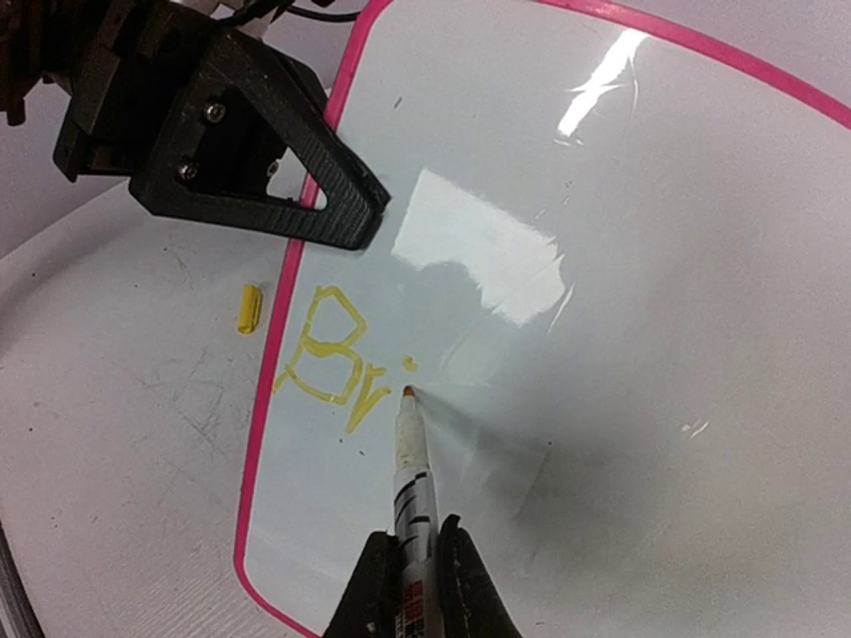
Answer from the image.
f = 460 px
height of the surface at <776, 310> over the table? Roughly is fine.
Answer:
around 204 mm
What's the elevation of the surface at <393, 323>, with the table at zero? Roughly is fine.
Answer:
around 165 mm
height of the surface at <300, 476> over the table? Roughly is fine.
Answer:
around 106 mm
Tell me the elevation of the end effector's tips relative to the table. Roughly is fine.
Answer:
around 168 mm
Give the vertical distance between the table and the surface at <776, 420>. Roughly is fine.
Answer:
around 182 mm
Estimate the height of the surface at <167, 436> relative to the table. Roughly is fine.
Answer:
around 0 mm
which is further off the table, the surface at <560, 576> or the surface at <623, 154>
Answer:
the surface at <623, 154>
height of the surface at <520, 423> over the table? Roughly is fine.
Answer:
around 155 mm
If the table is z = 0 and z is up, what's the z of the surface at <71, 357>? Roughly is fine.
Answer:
around 0 mm
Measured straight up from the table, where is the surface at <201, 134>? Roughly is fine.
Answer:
around 209 mm
